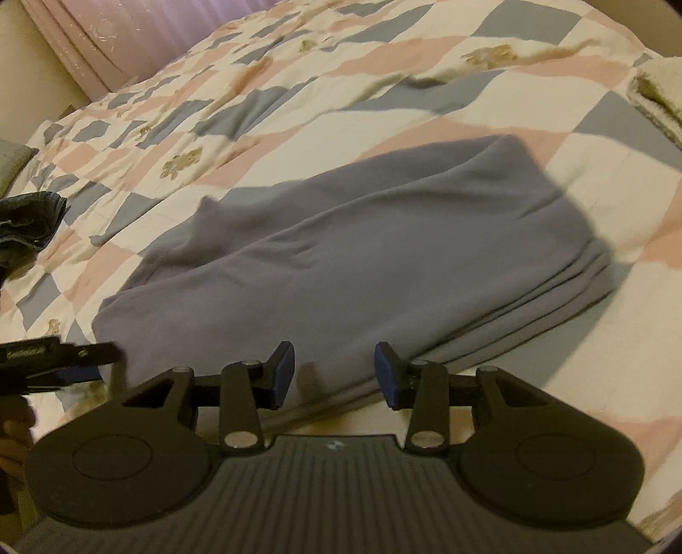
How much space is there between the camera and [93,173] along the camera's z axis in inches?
23.66

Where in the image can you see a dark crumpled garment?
[26, 226]

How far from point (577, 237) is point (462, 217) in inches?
3.40

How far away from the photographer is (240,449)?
5.3 cm

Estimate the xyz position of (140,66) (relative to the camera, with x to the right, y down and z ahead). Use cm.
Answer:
(-121.1, -127.2, 141.4)

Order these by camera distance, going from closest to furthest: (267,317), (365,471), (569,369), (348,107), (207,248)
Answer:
(365,471) → (569,369) → (267,317) → (207,248) → (348,107)

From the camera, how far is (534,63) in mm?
295

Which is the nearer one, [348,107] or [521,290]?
[521,290]

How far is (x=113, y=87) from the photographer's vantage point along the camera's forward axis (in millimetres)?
1477

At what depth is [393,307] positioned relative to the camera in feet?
0.63

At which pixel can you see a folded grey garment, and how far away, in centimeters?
(362, 256), 21.1 centimeters

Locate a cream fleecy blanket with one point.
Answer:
[661, 94]

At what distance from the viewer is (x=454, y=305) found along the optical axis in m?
0.17

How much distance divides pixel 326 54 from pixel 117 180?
47.3 centimetres

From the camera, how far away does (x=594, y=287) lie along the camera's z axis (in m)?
0.15

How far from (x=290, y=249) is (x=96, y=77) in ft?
7.48

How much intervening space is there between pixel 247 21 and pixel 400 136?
3.351ft

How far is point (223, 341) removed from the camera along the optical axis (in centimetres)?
21.5

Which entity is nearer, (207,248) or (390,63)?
(207,248)

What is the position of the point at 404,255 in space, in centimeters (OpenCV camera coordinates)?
(4.7, -0.9, 20.4)
